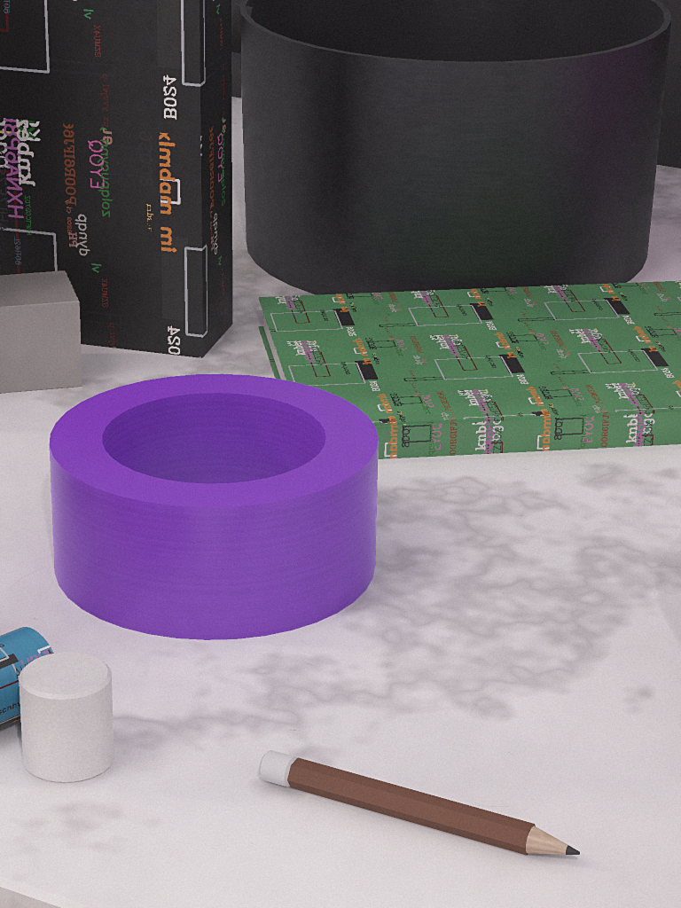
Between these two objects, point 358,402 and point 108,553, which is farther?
point 358,402

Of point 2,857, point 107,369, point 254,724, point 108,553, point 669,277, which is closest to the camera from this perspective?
point 2,857

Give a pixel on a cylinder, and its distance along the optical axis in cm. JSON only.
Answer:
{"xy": [66, 716], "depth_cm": 65.7}

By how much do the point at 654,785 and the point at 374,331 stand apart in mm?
335

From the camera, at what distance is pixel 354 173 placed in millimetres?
1005

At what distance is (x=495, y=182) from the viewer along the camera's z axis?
99.6cm

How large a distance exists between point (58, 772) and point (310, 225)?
420 millimetres

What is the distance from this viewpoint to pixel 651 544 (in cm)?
81.4

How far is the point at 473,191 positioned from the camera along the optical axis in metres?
0.997

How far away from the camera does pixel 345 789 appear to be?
0.655 meters

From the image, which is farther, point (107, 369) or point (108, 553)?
point (107, 369)

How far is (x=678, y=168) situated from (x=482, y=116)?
27.3 cm

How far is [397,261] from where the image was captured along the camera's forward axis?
1.014 meters

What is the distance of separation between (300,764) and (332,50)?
1.374ft

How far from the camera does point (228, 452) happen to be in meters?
0.821

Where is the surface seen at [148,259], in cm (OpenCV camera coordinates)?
(-8.0, -8.1, 95.7)

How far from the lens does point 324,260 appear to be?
1031 millimetres

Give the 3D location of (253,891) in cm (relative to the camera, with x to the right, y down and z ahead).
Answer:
(-2.4, 11.8, 61.9)
